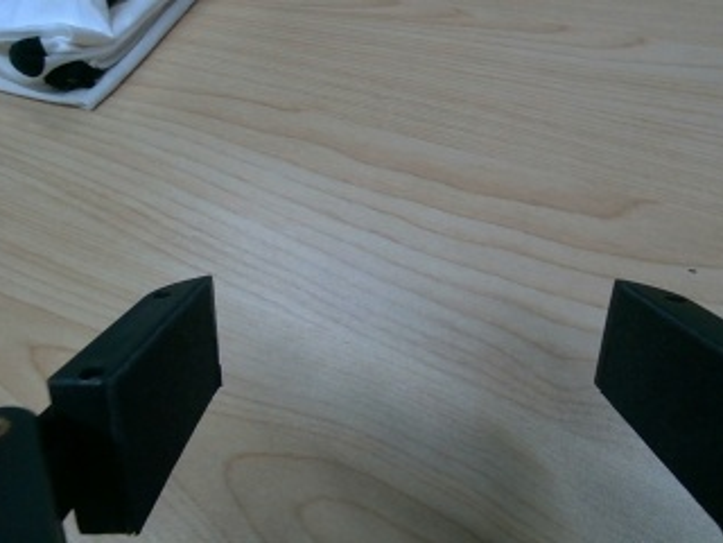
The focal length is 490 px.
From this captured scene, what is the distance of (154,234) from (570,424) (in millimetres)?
143

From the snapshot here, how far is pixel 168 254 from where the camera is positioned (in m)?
0.165

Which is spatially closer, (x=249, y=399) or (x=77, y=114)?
(x=249, y=399)

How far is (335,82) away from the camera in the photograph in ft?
0.700

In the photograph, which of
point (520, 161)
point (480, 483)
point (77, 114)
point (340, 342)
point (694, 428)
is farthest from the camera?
point (77, 114)

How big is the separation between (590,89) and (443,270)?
4.22 inches

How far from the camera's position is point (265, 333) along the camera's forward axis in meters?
0.143

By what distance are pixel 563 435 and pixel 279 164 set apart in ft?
0.433

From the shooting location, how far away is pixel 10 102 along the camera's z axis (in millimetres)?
228

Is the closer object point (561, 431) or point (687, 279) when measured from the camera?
point (561, 431)

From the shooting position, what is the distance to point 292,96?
0.210 meters

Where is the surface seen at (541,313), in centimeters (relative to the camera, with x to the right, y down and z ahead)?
(5.1, 1.2, 13.9)

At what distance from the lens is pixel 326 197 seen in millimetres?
173

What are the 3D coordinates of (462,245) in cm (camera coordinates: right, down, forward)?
(3.2, -0.8, 15.5)

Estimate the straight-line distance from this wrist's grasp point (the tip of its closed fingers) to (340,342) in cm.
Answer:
3.3

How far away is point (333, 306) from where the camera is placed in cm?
14.7

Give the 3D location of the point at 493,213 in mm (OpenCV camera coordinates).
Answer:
(44, -19, 162)

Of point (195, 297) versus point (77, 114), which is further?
point (77, 114)

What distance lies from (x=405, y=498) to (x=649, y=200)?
4.80 inches

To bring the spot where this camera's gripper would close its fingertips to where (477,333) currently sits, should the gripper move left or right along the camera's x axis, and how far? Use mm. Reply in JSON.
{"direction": "right", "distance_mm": 23}

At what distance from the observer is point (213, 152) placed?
19.3cm

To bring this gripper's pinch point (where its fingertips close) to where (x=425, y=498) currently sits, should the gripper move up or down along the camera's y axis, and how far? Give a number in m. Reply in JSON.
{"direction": "down", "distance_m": 0.044}

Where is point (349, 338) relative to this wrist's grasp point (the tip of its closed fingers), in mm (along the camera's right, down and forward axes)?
(-13, 11, 28)

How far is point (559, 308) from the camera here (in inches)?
5.48

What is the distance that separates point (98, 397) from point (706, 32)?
0.263 m

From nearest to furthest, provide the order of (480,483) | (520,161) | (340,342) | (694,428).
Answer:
(694,428) < (480,483) < (340,342) < (520,161)

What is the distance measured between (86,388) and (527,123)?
0.173 meters
